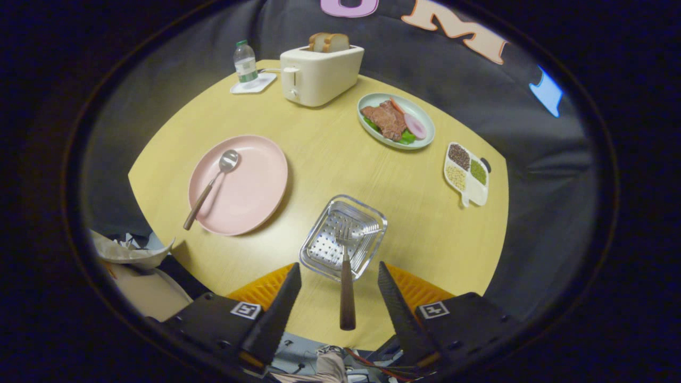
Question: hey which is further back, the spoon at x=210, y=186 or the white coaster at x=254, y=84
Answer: white coaster

